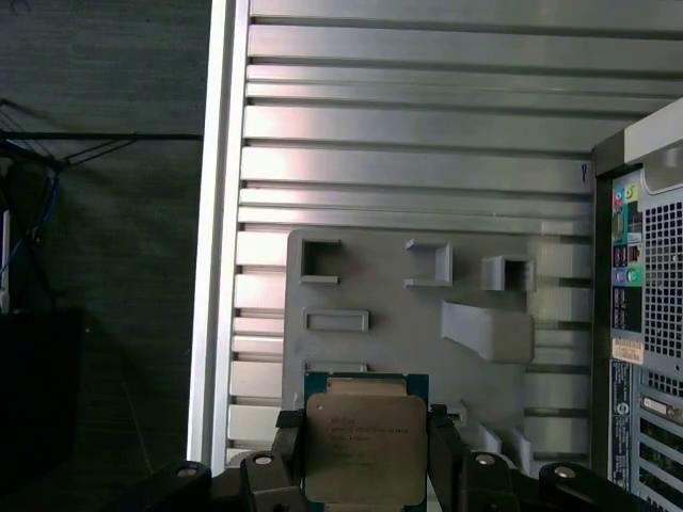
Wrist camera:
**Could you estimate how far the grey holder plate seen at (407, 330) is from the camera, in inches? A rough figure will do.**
15 inches

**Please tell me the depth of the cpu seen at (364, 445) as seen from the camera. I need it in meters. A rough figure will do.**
0.15 meters

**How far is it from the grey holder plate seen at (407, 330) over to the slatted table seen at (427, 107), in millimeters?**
209 millimeters

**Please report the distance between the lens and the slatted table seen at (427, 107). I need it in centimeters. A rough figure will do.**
40 centimeters

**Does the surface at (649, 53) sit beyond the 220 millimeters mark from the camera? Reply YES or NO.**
YES

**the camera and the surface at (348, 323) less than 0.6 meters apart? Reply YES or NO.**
YES

